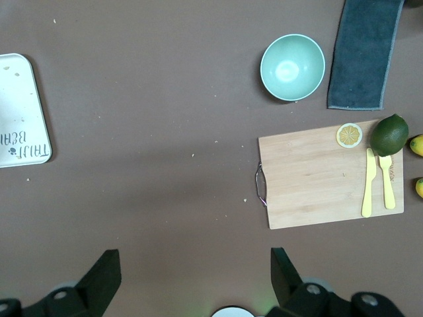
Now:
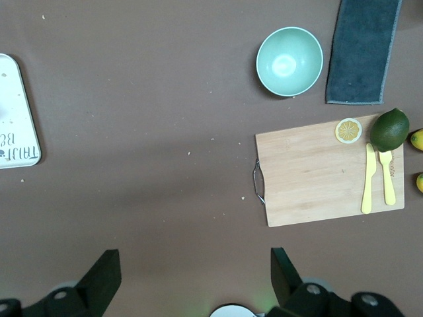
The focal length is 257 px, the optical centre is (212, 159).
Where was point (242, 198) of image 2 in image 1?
[245, 200]
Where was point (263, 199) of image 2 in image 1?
[265, 201]
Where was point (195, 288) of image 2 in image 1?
[196, 290]
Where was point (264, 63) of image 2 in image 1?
[268, 69]
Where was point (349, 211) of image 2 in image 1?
[350, 214]
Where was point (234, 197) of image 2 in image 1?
[236, 199]
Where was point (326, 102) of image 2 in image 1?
[328, 107]
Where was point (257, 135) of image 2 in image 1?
[260, 138]
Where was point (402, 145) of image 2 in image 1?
[401, 150]
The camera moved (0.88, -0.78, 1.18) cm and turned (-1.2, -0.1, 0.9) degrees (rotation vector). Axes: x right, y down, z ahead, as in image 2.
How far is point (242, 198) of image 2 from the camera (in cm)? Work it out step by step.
Match in image 1: (245, 200)
Lens distortion: small
With the camera's turn undone = (245, 200) rotated by (1.2, 0.1, -0.9) degrees = (246, 194)
Shift in x = 246 - 242 = 4 px, too small to triangulate
Estimated depth ≈ 63.8 cm
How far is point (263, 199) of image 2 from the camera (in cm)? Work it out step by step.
Match in image 1: (265, 201)
Lens distortion: small
With the camera's turn undone = (265, 201) rotated by (1.2, 0.1, -0.9) degrees = (266, 195)
Shift in y = 195 - 199 = -4 px, too small to triangulate
Estimated depth ≈ 63.0 cm
